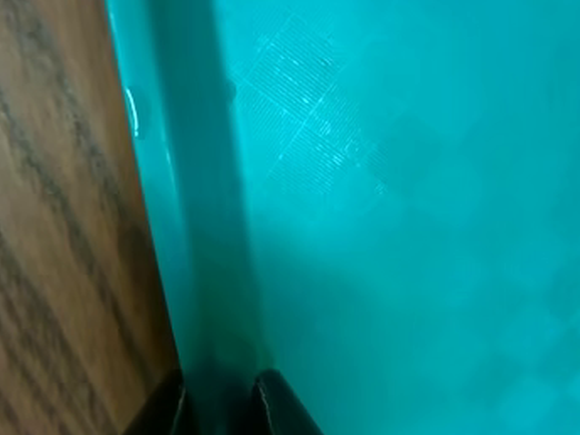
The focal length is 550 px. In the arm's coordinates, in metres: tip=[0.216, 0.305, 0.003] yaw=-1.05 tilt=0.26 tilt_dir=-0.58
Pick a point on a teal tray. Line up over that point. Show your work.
Teal tray: at (445, 76)
Where the gripper would land: (219, 398)
Gap right in the image ~ 0.038 m
Gap up in the image ~ 0.054 m
Image right, in the arm's axes = (cos(yaw), sin(yaw)) = (cos(-1.05), sin(-1.05)) = (0.498, -0.867)
Image up, in the arm's axes = (-sin(yaw), cos(yaw)) = (0.867, 0.498)
Move = gap right * image right + gap up * image up = 0.038 * (0.498, -0.867) + 0.054 * (0.867, 0.498) = (0.066, -0.006) m
New position = tip + move = (0.216, 0.305) + (0.066, -0.006) = (0.282, 0.299) m
Distance to move = sqrt(0.066**2 + (-0.006)**2) = 0.066 m
Lined up before the move (within 0.02 m)? 0.066 >= 0.02, so no
